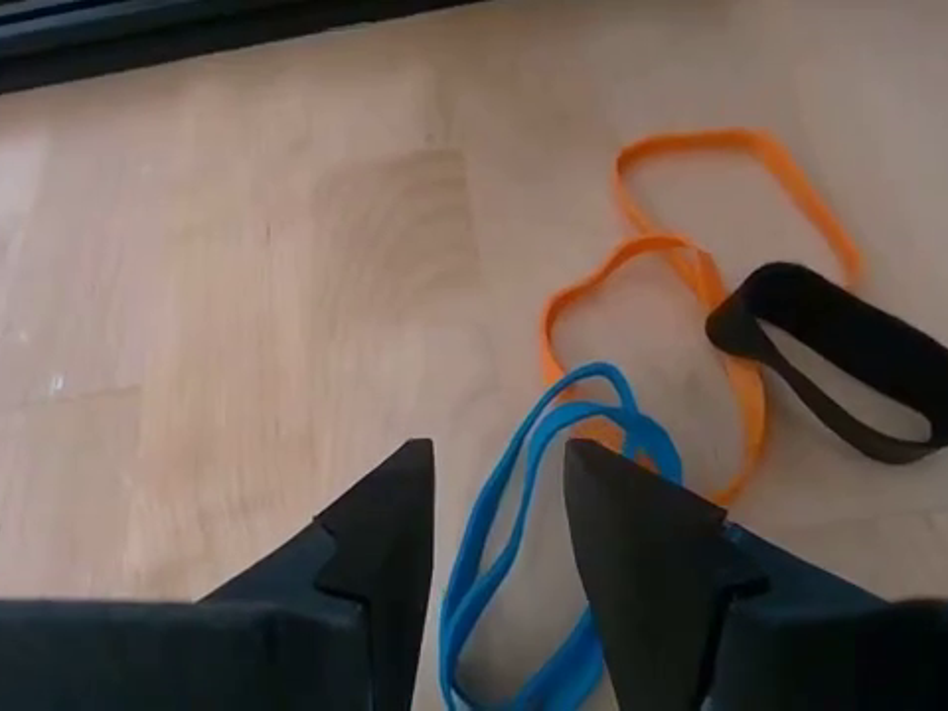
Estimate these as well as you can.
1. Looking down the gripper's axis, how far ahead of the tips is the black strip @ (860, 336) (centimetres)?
3.4 cm.
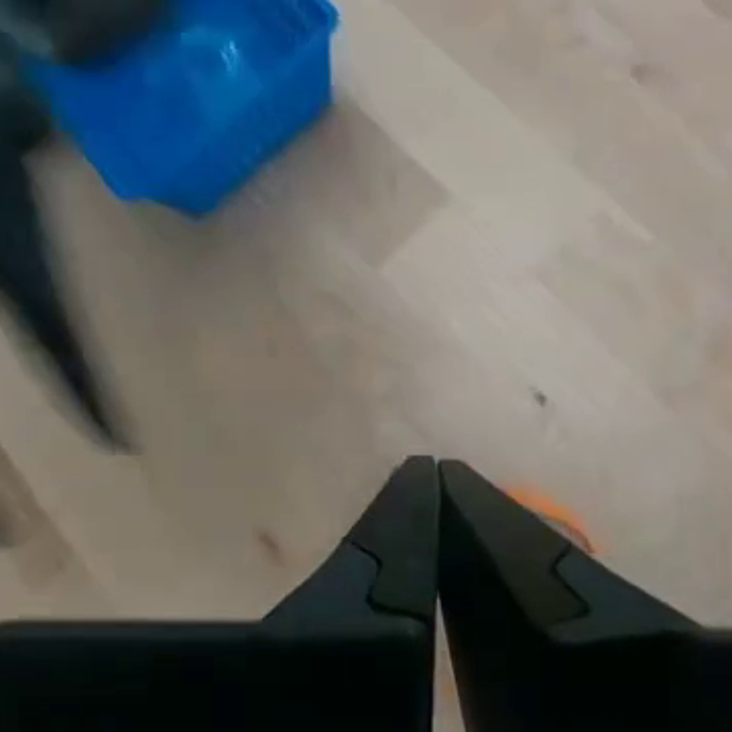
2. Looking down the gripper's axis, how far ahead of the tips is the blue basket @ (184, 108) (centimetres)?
18.2 cm.
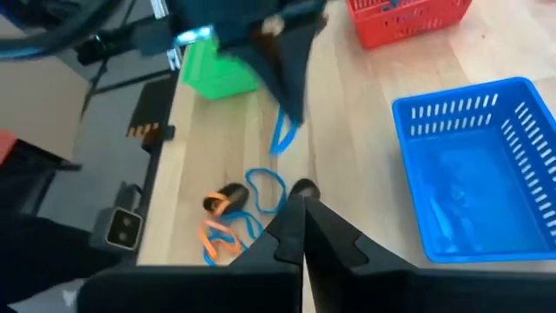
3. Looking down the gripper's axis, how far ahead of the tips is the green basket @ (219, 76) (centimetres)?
31.2 cm.
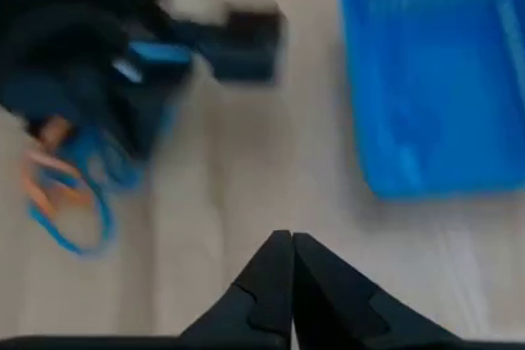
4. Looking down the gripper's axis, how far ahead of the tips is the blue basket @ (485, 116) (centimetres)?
15.9 cm.
